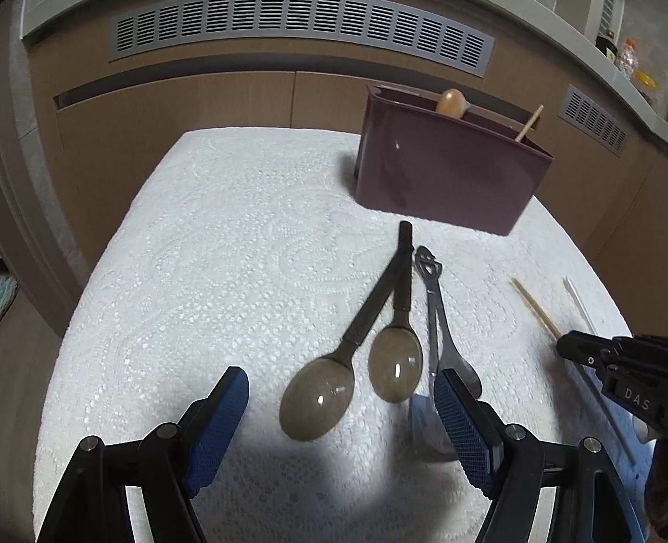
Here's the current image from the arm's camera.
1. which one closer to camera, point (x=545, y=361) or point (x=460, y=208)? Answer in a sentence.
It looks like point (x=545, y=361) is nearer.
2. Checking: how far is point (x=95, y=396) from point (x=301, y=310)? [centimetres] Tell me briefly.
Straight line: 14 cm.
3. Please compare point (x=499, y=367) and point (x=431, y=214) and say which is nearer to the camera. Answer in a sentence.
Pretty sure it's point (x=499, y=367).
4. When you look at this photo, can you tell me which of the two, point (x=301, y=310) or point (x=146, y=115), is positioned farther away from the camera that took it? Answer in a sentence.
Point (x=146, y=115) is more distant.
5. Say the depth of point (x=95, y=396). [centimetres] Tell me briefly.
Around 12 cm.
